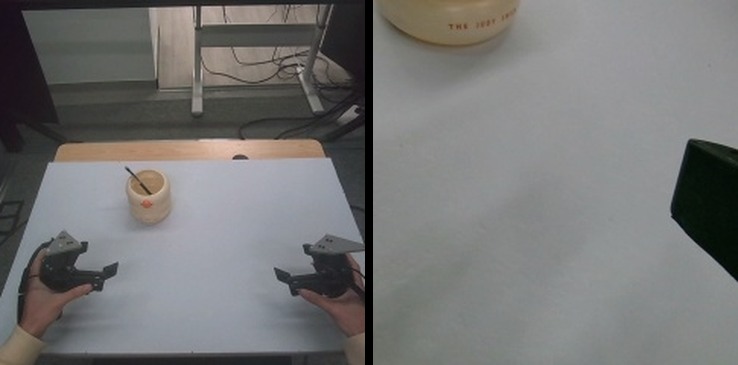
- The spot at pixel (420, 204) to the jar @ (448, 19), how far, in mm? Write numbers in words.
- one hundred seventeen millimetres
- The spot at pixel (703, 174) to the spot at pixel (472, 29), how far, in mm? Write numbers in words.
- one hundred seventy-three millimetres
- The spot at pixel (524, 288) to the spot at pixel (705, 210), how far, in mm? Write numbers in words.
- eighty-eight millimetres
